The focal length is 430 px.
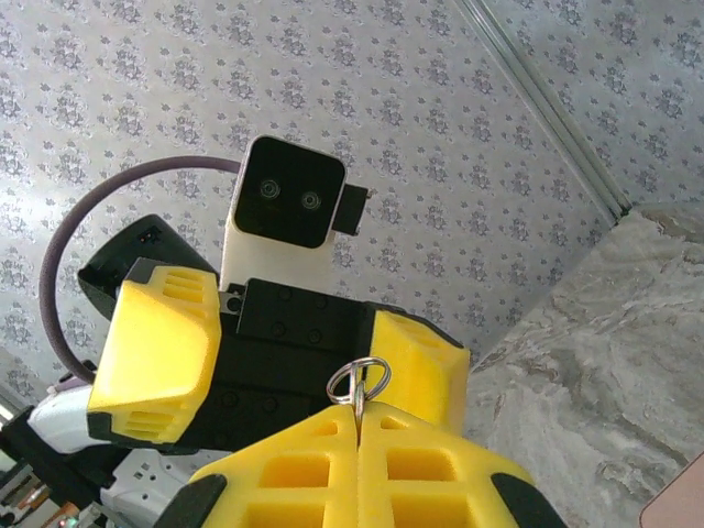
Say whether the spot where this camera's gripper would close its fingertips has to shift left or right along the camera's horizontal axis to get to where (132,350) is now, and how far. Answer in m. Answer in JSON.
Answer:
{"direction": "left", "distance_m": 0.055}

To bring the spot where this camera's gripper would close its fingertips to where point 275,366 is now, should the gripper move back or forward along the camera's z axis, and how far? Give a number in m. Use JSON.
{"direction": "forward", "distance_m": 0.085}

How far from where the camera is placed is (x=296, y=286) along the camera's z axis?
7.70 inches

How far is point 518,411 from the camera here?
0.589m

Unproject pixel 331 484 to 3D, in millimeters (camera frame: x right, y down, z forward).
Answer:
(-3, 32, 62)

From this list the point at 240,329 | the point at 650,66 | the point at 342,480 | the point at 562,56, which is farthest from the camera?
the point at 562,56

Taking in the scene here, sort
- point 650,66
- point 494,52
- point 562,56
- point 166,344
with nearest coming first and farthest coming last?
point 166,344, point 650,66, point 562,56, point 494,52

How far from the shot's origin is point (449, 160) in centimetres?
79.0

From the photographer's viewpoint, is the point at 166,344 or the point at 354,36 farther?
the point at 354,36

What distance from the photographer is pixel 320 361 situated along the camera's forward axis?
0.185m

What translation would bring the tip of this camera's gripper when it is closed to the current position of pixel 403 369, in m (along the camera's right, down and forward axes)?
(0.015, -0.001, 0.050)

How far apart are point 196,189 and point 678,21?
711mm

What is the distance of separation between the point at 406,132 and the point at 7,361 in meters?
0.757

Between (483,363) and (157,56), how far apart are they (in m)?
0.738

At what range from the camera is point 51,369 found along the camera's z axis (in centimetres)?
68.2

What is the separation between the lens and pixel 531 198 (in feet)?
2.719

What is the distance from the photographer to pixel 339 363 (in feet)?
0.617

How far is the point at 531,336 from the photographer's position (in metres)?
0.702

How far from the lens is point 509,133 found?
810mm

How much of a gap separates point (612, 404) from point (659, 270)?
0.240 m

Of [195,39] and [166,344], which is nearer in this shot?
[166,344]

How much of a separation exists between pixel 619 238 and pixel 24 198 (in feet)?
3.217

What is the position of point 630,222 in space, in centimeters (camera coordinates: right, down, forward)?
(49.6, -7.5, 76.1)

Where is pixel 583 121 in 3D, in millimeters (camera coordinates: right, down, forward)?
(421, -262, 780)

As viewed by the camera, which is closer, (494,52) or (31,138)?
(31,138)

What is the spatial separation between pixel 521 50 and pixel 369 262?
18.61 inches

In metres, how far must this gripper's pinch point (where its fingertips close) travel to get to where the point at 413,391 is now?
0.044
